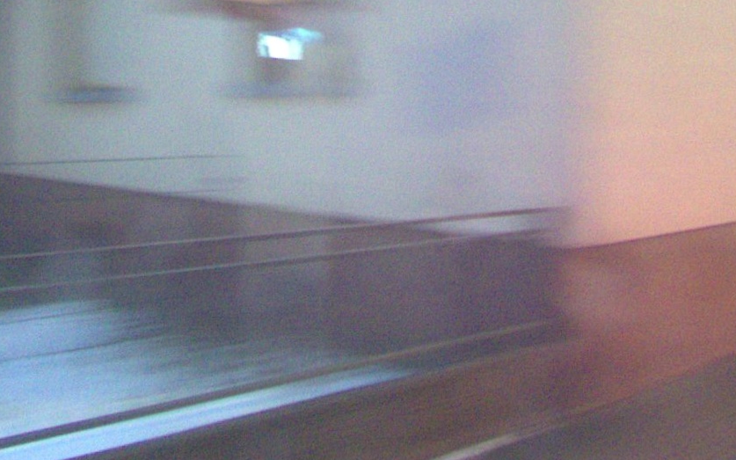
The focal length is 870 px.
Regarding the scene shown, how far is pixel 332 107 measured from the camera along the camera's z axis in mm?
5818

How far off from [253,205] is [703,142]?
3234 mm

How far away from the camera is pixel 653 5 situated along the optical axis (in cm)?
463

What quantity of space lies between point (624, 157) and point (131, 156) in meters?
5.04

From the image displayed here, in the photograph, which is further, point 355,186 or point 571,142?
point 355,186

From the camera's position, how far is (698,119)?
16.4 feet

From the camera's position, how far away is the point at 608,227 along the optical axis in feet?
14.6

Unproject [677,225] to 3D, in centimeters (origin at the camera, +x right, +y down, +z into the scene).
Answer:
(170, -3, 488)

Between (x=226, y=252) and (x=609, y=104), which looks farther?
(x=226, y=252)

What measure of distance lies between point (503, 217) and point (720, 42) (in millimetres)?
1716

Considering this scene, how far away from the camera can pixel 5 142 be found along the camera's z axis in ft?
34.8

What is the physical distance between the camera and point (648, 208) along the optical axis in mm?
4654

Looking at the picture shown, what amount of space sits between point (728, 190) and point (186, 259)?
4319 mm

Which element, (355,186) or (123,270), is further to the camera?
(123,270)

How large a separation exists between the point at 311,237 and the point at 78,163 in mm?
3962

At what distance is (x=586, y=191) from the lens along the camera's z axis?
4.38 m

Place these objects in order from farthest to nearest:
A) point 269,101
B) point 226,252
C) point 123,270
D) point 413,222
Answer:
point 123,270, point 226,252, point 269,101, point 413,222

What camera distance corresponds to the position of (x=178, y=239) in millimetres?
7528

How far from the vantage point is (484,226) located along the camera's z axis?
4.91 metres

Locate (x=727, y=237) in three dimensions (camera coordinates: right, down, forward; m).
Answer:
(2.16, 0.04, 5.32)

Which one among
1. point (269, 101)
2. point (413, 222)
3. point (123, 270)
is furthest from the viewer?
point (123, 270)

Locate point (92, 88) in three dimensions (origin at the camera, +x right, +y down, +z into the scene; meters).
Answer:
(-2.83, -1.39, 8.80)

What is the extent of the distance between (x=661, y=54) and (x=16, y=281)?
23.0 ft
